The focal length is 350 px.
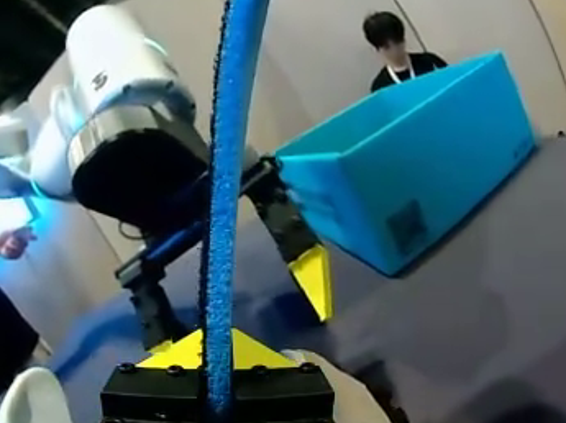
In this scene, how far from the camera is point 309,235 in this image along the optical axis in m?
0.186

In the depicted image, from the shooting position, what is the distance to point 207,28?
1621 mm

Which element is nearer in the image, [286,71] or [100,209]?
[100,209]

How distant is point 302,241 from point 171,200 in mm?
89

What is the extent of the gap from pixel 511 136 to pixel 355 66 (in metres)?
1.555

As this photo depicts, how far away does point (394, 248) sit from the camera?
1.133ft

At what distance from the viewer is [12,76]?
438.8 centimetres

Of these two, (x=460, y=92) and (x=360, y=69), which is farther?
(x=360, y=69)

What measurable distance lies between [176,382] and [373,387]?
0.203 metres

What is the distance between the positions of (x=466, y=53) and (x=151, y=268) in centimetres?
204.4

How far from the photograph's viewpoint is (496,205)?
1.141 feet

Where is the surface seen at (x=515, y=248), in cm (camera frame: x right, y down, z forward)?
(22.2, 3.5, 27.1)

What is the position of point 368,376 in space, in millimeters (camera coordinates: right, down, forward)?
(71, 128, 245)

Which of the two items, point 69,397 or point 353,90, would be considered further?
point 353,90

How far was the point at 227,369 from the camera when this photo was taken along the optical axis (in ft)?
0.269

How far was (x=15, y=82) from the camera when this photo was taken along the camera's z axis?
460.3 cm

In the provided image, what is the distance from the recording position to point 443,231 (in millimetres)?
359
